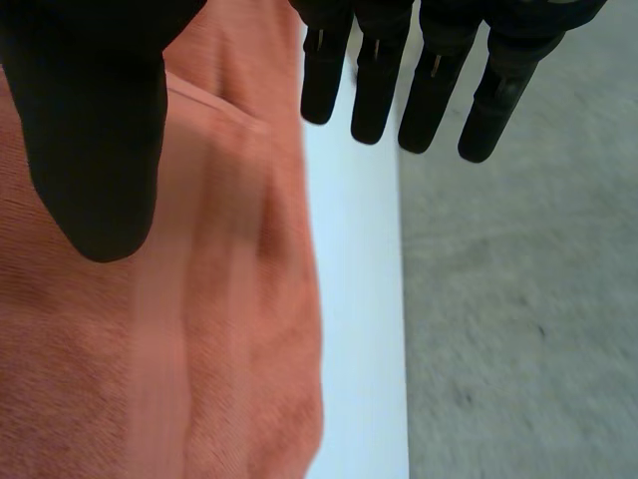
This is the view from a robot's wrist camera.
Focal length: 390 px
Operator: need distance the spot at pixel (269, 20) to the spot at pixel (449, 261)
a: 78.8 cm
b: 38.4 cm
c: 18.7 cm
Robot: b
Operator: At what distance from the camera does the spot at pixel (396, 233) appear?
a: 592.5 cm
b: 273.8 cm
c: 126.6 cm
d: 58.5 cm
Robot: d
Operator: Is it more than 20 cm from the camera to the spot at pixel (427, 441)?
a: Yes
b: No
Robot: a
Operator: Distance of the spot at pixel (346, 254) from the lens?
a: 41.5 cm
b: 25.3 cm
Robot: a
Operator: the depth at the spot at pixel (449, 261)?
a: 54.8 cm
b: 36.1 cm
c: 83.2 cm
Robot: a
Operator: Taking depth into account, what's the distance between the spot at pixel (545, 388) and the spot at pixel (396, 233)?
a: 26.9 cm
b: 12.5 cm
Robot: a
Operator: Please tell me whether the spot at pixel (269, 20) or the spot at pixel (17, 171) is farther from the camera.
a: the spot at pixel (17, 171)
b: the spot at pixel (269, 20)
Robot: b
